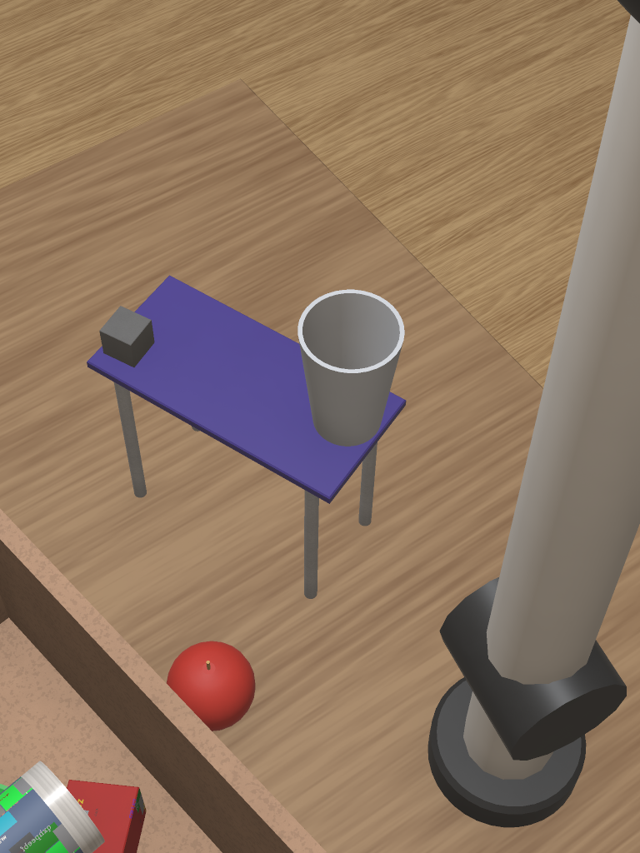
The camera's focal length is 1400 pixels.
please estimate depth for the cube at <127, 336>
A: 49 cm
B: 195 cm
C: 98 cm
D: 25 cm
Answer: C
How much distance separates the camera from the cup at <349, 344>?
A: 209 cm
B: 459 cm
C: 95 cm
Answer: C
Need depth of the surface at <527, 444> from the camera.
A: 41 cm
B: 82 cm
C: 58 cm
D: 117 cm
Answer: D
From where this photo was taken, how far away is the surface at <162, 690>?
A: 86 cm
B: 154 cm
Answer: A
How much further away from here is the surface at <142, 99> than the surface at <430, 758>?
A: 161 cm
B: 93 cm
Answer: A
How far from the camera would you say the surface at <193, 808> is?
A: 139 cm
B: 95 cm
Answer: B
